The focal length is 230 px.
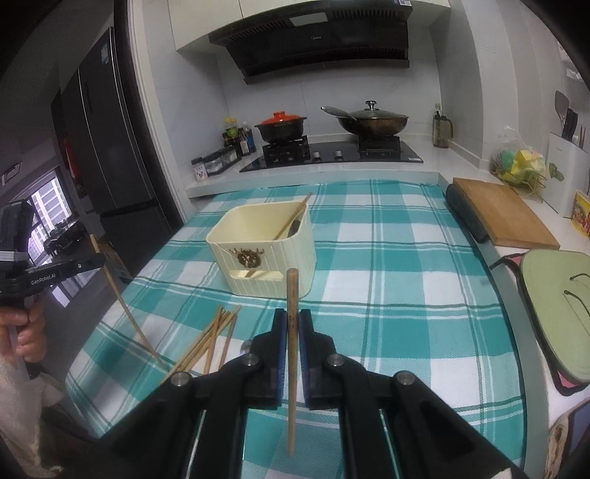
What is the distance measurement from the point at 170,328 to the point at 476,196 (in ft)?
2.418

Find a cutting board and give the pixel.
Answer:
[501, 217]

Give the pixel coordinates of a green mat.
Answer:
(556,310)

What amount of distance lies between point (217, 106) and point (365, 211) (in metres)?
1.082

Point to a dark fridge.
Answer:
(103, 147)

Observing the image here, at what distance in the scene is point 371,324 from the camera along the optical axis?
1.035ft

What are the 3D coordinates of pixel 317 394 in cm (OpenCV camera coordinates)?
(0.8, 4.4, 6.2)

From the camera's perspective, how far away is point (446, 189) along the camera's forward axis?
0.549m

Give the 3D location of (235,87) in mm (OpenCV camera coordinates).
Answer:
(-332, -1014, 1064)

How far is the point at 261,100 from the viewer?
43.12 inches

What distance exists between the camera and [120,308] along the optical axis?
0.438m

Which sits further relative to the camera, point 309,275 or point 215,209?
point 215,209

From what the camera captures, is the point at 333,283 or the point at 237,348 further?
the point at 333,283

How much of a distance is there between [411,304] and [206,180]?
3.108ft

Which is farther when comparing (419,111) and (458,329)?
(419,111)

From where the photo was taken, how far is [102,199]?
3.570 feet

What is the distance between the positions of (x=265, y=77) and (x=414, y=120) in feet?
2.781

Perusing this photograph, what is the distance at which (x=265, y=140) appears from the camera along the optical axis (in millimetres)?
965

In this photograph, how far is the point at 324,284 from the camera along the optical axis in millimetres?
401

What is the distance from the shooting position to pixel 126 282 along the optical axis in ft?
5.971
